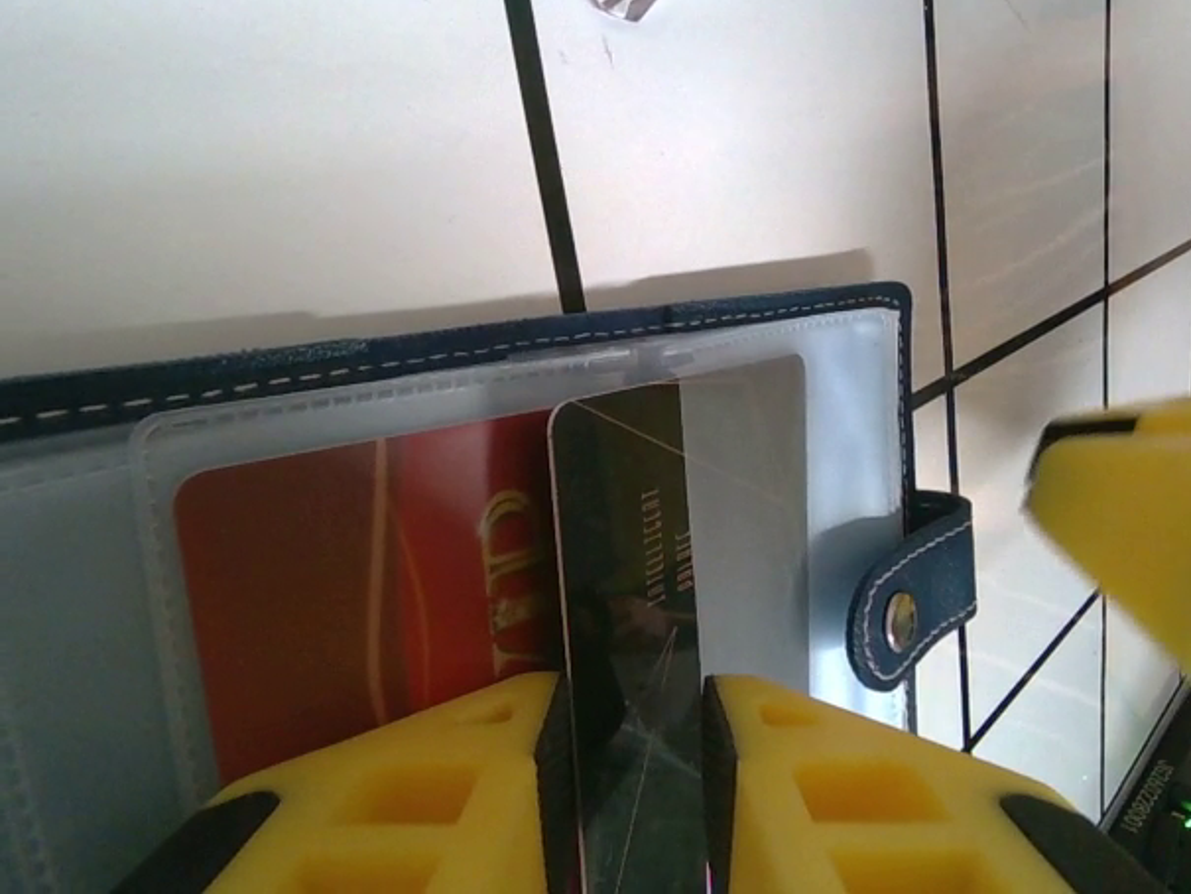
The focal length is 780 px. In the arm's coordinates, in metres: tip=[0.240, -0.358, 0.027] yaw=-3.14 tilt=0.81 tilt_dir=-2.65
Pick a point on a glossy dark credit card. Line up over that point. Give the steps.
Glossy dark credit card: pixel (626, 540)
Going straight down, the gripper lands at: (613, 697)
Gap right in the picture ~ 0.005 m
Gap up in the picture ~ 0.019 m
Picture right, in the arm's axes = (cos(yaw), sin(yaw)) = (cos(-3.14), sin(-3.14)) = (-1.000, -0.002)
Picture up, in the arm's axes = (-sin(yaw), cos(yaw)) = (0.002, -1.000)
Move = gap right * picture right + gap up * picture up = 0.005 * (-1.000, -0.002) + 0.019 * (0.002, -1.000) = (-0.005, -0.019) m
New position = tip + move = (0.240, -0.358) + (-0.005, -0.019) = (0.235, -0.377) m
Length of the move = sqrt((-0.005)**2 + (-0.019)**2) = 0.01965 m
Lined up already (within 0.02 m)? 0.01965 < 0.02, so yes
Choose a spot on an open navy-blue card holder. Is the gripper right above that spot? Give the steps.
Open navy-blue card holder: pixel (493, 349)
Going straight down, the gripper lands at: (613, 697)
Gap right in the picture ~ -0.012 m
Gap up in the picture ~ 0.043 m
Picture right, in the arm's axes = (cos(yaw), sin(yaw)) = (cos(-3.14), sin(-3.14)) = (-1.000, -0.002)
Picture up, in the arm's axes = (-sin(yaw), cos(yaw)) = (0.002, -1.000)
Move = gap right * picture right + gap up * picture up = -0.012 * (-1.000, -0.002) + 0.043 * (0.002, -1.000) = (0.012, -0.043) m
New position = tip + move = (0.240, -0.358) + (0.012, -0.043) = (0.252, -0.401) m
Length of the move = sqrt(0.012**2 + (-0.043)**2) = 0.045 m
Lined up (within 0.02 m)? 0.045 >= 0.02, so no
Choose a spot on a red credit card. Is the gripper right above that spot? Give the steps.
Red credit card: pixel (355, 599)
Going straight down, the gripper lands at: (613, 697)
Gap right in the picture ~ -0.030 m
Gap up in the picture ~ 0.018 m
Picture right, in the arm's axes = (cos(yaw), sin(yaw)) = (cos(-3.14), sin(-3.14)) = (-1.000, -0.002)
Picture up, in the arm's axes = (-sin(yaw), cos(yaw)) = (0.002, -1.000)
Move = gap right * picture right + gap up * picture up = -0.030 * (-1.000, -0.002) + 0.018 * (0.002, -1.000) = (0.030, -0.018) m
New position = tip + move = (0.240, -0.358) + (0.030, -0.018) = (0.270, -0.376) m
Length of the move = sqrt(0.030**2 + (-0.018)**2) = 0.035 m
Lined up (within 0.02 m)? 0.035 >= 0.02, so no
